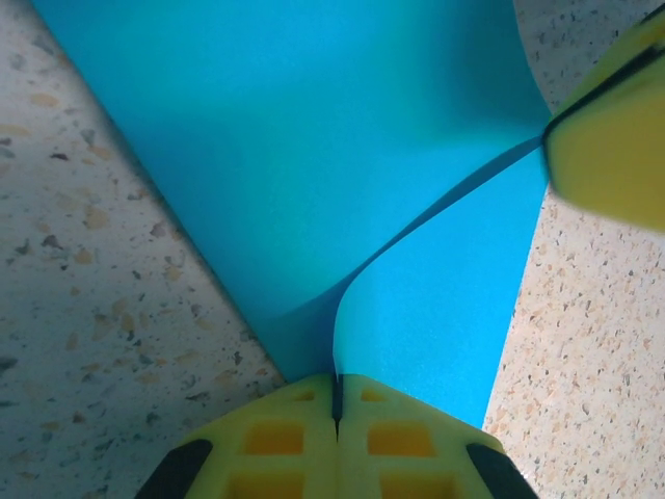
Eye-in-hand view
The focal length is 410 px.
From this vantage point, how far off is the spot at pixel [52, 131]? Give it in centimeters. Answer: 6
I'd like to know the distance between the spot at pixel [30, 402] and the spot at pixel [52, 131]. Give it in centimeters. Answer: 5
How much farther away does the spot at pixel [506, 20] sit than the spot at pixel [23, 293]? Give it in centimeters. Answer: 4
